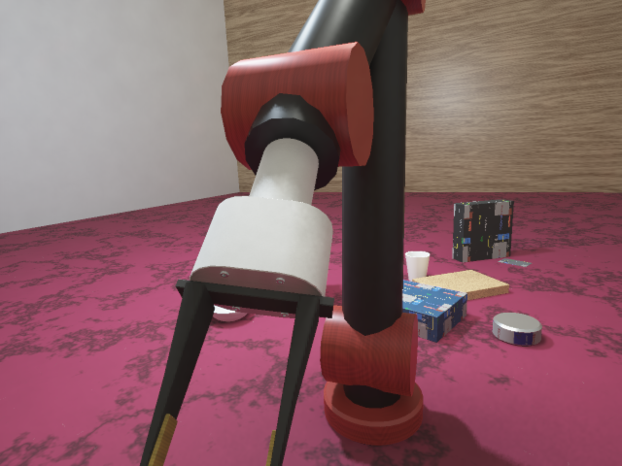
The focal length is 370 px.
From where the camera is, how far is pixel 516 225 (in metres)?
1.779

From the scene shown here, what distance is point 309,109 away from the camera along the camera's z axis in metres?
0.300

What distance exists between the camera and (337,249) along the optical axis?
147.9 centimetres

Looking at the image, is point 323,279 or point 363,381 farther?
point 363,381

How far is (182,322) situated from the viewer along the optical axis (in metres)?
0.209

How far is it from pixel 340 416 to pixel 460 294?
1.494 feet

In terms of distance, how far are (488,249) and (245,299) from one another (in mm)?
1206

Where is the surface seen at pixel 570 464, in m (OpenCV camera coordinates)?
(0.307, 0.274, 0.438)

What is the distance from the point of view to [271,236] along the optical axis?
0.755 ft

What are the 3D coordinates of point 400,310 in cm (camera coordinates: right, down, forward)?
(12.0, 10.3, 49.6)

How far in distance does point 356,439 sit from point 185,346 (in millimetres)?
371

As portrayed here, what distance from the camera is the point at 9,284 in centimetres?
122.5

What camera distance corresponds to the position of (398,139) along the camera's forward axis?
0.464 m

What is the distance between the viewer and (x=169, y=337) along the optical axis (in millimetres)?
805

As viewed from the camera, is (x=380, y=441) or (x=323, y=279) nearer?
(x=323, y=279)

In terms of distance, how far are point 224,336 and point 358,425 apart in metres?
0.405

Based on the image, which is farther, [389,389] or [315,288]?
[389,389]

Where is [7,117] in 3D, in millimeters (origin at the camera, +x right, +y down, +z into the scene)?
(-1838, -697, 2241)

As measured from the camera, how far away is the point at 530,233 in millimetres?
1608

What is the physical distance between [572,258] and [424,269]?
56.8 cm

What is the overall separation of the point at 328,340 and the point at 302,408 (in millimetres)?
141
